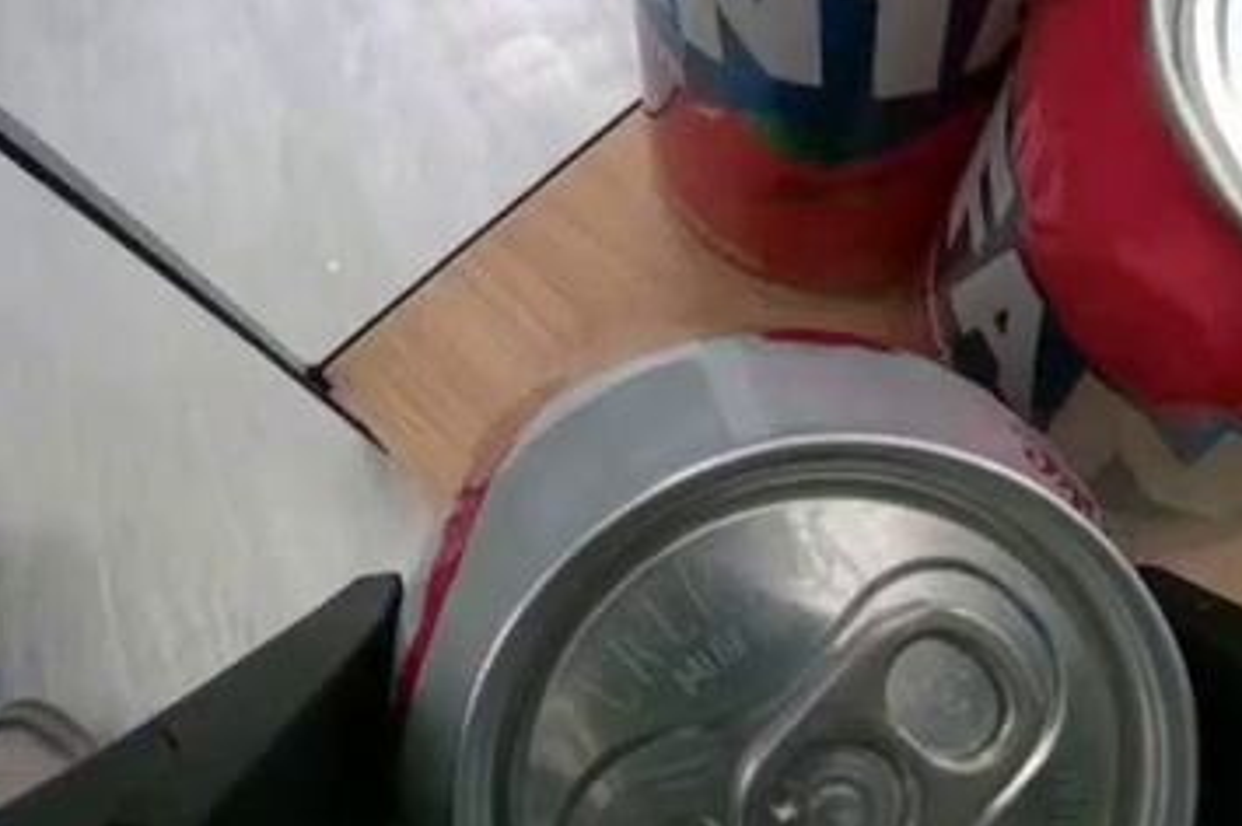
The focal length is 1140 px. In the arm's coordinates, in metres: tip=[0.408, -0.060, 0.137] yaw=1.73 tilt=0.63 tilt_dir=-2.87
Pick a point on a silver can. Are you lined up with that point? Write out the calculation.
Silver can: at (802, 715)
Where the gripper would land if lowered vertically: (759, 654)
Offset right in the image ≈ 0.002 m
Offset up in the image ≈ -0.006 m
Image right, in the arm's axes = (cos(yaw), sin(yaw)) = (cos(1.73), sin(1.73)) = (-0.159, 0.987)
Image up, in the arm's axes = (-sin(yaw), cos(yaw)) = (-0.987, -0.159)
Move = offset right * image right + offset up * image up = 0.002 * (-0.159, 0.987) + (-0.006) * (-0.987, -0.159) = (0.006, 0.003) m
New position = tip + move = (0.408, -0.060) + (0.006, 0.003) = (0.414, -0.057) m
Length of the move = sqrt(0.006^2 + 0.003^2) = 0.007 m
Lined up (within 0.02 m)? 0.007 < 0.02, so yes
